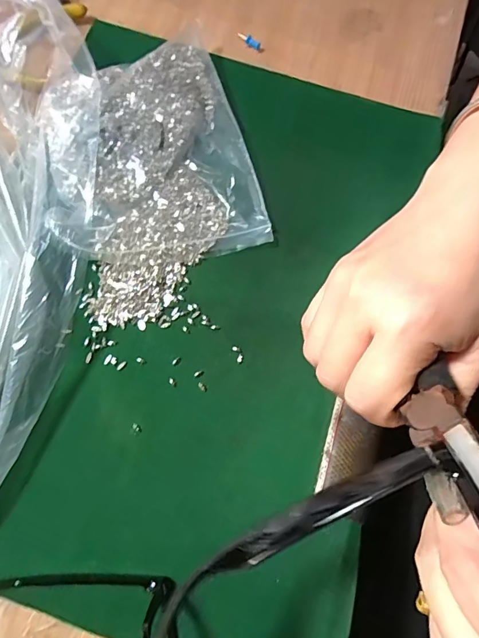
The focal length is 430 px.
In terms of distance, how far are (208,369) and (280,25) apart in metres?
0.310

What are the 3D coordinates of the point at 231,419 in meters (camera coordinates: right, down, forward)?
(-0.005, 0.066, 0.282)

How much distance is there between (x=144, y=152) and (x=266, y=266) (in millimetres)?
123

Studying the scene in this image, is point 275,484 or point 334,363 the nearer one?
point 334,363

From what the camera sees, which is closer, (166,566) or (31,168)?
(166,566)

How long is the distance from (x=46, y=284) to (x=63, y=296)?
0.012 metres

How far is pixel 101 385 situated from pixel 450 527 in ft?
0.716

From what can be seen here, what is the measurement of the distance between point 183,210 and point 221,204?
29mm

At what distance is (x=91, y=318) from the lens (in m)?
0.298

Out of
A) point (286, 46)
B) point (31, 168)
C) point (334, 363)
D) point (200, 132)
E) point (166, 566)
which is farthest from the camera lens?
point (286, 46)

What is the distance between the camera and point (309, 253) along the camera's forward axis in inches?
12.28

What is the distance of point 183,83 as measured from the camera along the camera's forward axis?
33.4 cm

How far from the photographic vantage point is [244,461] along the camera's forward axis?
275 mm

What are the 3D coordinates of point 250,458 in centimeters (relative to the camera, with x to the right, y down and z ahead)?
(0.7, 9.0, 27.6)

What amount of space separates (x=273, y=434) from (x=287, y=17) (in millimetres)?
357

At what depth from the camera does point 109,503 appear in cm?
26.3

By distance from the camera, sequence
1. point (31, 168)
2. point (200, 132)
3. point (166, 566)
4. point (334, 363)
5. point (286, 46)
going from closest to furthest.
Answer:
point (334, 363) → point (166, 566) → point (31, 168) → point (200, 132) → point (286, 46)

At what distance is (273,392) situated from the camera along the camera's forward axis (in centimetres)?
28.7

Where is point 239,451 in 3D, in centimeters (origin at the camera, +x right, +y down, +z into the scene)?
(0.0, 8.6, 27.7)

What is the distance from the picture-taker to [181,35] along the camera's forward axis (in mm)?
369

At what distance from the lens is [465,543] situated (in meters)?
0.130

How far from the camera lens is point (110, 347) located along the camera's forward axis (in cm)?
29.2
